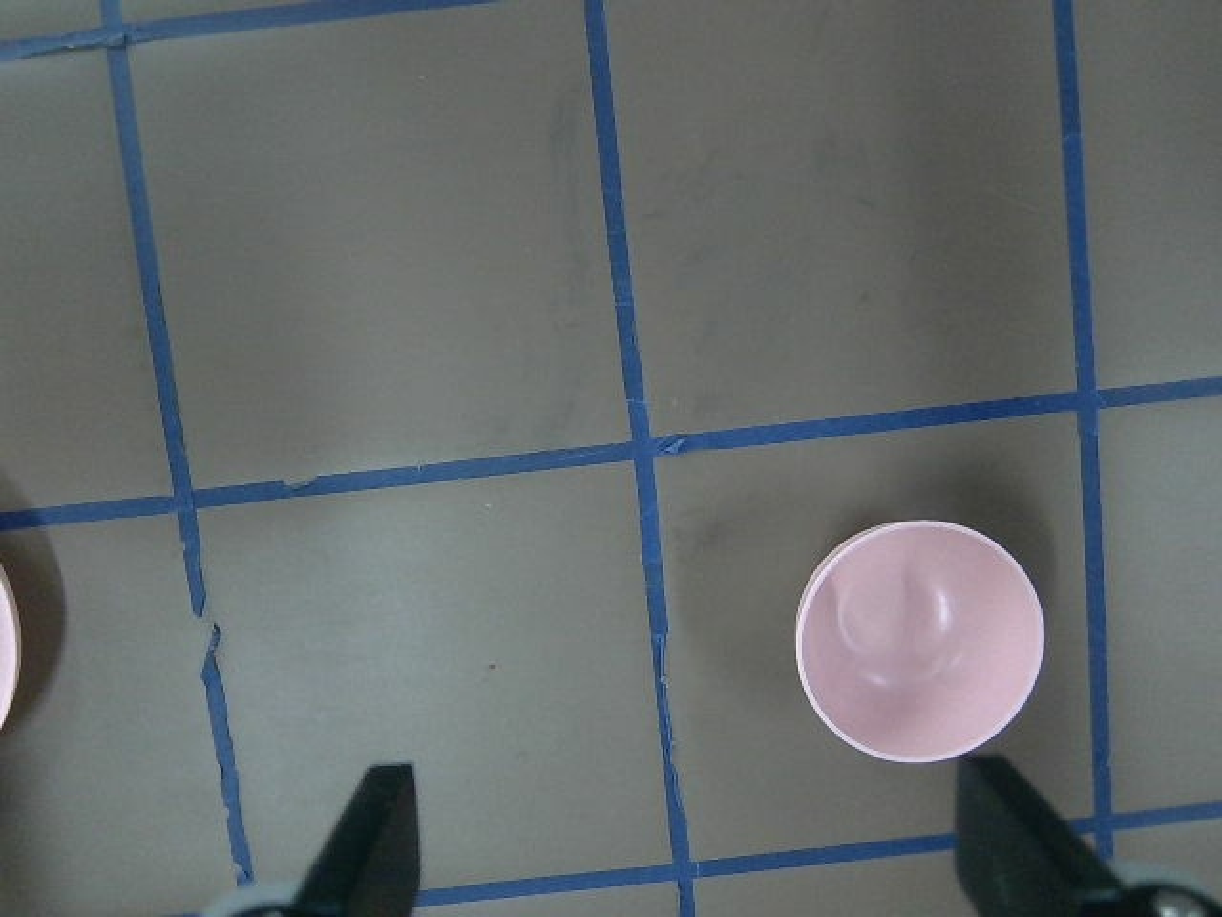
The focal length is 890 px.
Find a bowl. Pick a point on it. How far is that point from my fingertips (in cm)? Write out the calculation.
Where the fingertips would meet: at (680, 781), depth ≈ 16.0 cm
Bowl: at (919, 616), depth ≈ 46.7 cm
Forward = object depth - fingertip depth = 46.7 - 16.0 = 30.7 cm
Right of the fingertips ≈ 14.9 cm
Down from the fingertips ≈ 2.3 cm
Total distance = sqrt(forward^2 + right^2 + down^2) = sqrt(30.7^2 + 14.9^2 + 2.3^2) = 34.2 cm
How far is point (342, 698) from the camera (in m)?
0.474
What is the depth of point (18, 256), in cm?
44.6
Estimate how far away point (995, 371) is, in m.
0.457
